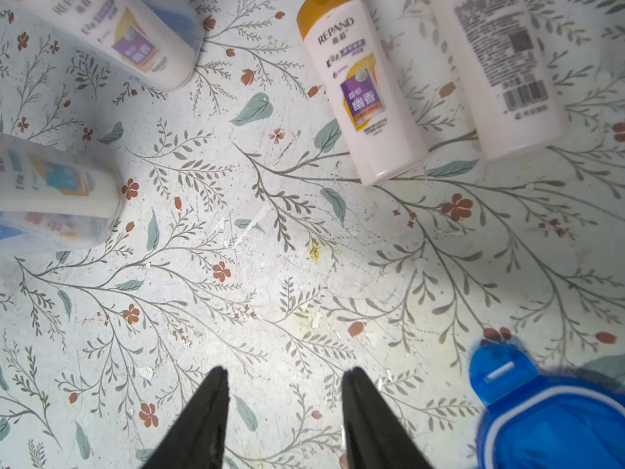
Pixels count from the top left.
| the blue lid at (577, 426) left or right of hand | Right |
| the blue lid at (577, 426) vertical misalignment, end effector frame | 72 mm down |
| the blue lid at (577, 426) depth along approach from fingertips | 30 mm |
